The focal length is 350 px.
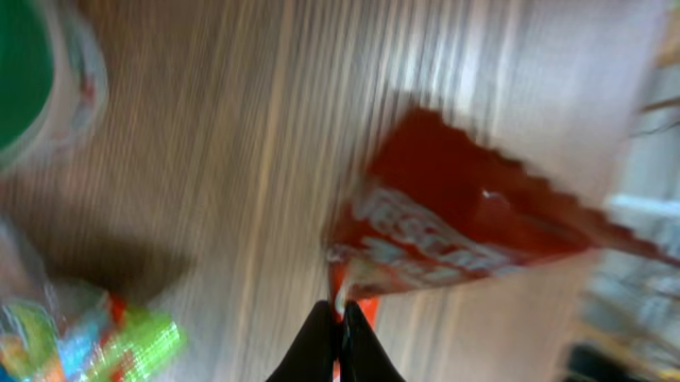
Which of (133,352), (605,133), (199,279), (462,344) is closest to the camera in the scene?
(133,352)

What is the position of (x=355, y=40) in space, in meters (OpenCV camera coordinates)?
(0.009, -0.076, 0.176)

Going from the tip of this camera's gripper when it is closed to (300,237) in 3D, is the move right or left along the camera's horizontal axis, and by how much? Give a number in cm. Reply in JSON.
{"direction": "left", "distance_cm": 1.9}

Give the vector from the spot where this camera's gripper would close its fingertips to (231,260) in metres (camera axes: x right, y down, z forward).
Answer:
(-0.052, 0.000, 0.075)

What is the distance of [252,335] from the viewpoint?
0.181 m

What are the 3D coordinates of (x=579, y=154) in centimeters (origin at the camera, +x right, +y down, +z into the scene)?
(18.6, -2.7, 26.2)

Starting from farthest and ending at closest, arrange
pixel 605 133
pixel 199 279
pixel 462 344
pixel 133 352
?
pixel 605 133, pixel 462 344, pixel 199 279, pixel 133 352

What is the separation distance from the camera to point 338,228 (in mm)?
191

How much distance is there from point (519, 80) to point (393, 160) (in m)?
0.105

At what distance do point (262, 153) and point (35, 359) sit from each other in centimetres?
11.3

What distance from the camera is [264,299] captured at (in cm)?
18.0

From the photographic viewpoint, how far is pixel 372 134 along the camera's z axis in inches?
7.44

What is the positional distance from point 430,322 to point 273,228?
0.130m

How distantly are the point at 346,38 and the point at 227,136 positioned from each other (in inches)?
3.04

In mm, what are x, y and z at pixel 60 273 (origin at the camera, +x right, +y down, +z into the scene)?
(-116, 35, 142)

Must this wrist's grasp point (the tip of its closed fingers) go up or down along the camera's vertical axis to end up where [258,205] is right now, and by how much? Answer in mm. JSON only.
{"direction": "up", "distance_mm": 27}

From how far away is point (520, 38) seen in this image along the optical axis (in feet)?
0.715

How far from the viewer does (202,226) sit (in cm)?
16.2

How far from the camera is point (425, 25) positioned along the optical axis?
0.190 m

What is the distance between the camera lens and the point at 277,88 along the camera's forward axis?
0.165 metres

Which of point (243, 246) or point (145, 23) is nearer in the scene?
point (145, 23)

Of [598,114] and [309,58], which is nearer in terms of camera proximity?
[309,58]

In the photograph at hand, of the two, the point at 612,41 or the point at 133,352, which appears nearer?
the point at 133,352

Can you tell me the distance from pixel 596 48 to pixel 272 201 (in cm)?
25.7

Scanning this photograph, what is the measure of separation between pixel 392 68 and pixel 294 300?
13.7 cm

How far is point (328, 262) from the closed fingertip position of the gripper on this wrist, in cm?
9.7

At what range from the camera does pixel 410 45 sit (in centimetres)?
18.8
